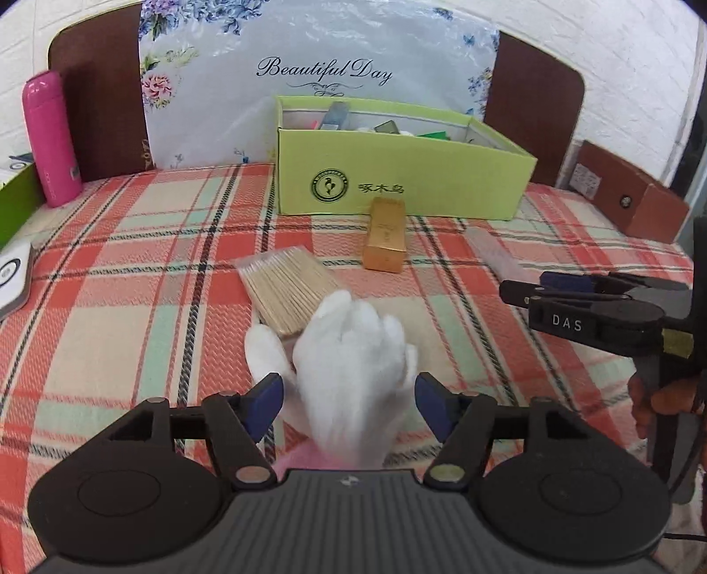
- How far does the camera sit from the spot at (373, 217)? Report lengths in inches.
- 10.9 in
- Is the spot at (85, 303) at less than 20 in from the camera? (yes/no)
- Yes
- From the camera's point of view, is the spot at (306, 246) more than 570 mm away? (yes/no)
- No
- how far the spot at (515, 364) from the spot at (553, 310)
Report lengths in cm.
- 6.7 cm
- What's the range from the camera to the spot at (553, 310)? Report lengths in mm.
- 160 mm
